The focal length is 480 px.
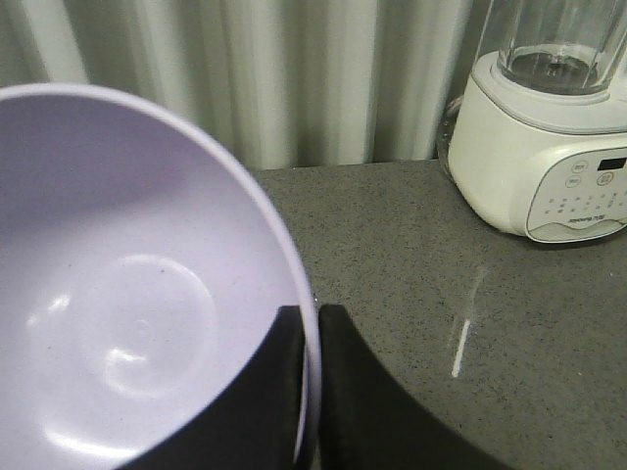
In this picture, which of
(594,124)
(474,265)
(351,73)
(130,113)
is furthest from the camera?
(351,73)

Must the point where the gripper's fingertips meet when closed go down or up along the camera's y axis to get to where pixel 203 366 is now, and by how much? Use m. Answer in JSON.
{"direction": "down", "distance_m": 0.020}

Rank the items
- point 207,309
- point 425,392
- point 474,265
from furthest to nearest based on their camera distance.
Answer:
point 474,265
point 425,392
point 207,309

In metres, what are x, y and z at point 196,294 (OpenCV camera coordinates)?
(-0.041, 0.026, 0.170)

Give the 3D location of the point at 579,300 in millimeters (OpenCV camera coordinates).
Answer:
(296, 89, 547)

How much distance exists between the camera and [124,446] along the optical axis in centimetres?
15.9

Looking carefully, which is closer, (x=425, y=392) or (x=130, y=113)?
(x=130, y=113)

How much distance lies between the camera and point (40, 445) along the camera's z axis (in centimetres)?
15.4

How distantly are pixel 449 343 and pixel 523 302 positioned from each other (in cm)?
10.8

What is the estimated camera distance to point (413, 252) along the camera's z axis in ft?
1.987

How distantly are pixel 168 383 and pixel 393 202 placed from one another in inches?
21.40

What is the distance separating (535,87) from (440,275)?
235 mm

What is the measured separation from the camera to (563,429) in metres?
0.437

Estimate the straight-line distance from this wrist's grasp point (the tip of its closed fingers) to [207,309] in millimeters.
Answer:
61

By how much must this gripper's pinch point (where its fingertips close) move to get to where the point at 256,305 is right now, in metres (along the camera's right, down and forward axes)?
(-0.019, -0.002, 0.037)

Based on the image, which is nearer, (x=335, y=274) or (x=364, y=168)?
(x=335, y=274)

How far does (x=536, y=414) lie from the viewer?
0.448 m

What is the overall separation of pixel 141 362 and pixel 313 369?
85 millimetres

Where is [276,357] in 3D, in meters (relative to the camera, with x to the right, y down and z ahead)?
(-0.007, 0.026, 0.090)

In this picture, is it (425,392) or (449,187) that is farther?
(449,187)

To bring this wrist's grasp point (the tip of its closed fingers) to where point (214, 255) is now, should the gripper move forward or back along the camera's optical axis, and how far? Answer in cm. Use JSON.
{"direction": "forward", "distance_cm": 4.5}

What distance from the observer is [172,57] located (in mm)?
616

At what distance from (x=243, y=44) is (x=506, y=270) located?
435 mm

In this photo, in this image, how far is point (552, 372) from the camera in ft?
1.572

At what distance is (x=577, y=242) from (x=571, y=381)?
20.9cm

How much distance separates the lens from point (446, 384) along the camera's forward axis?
471mm

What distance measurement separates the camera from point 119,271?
17.3 centimetres
